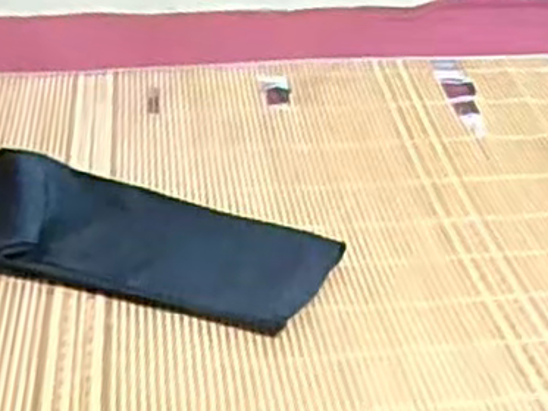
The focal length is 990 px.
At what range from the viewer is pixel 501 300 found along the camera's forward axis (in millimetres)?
846

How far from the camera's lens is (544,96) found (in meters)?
1.17

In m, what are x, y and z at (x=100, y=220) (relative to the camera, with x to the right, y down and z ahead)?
(-0.154, 0.013, 0.923)

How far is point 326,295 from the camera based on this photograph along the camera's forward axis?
2.741 ft

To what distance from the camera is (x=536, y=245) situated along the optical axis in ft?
3.05

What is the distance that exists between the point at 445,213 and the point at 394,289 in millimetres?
159

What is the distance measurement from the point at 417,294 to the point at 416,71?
453 millimetres

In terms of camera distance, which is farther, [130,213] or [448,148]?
[448,148]

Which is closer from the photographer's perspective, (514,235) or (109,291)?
(109,291)

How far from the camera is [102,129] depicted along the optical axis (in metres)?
1.08

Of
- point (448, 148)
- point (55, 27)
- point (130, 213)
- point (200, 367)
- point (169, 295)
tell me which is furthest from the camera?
point (55, 27)

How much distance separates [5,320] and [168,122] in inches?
14.39

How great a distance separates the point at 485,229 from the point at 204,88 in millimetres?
387

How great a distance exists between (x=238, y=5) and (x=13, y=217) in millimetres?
644

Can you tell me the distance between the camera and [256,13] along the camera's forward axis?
1.40 m

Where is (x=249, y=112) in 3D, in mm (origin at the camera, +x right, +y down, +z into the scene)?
(-27, -105, 1126)

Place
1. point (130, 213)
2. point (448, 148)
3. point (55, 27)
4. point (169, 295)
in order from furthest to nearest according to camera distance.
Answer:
1. point (55, 27)
2. point (448, 148)
3. point (130, 213)
4. point (169, 295)

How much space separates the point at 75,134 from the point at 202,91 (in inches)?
6.37

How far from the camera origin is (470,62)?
1.25 m

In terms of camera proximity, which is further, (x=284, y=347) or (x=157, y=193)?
(x=157, y=193)

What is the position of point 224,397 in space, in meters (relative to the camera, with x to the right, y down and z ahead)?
(-0.034, 0.136, 0.720)

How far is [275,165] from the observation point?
1.04 meters

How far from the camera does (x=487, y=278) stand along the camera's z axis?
878mm
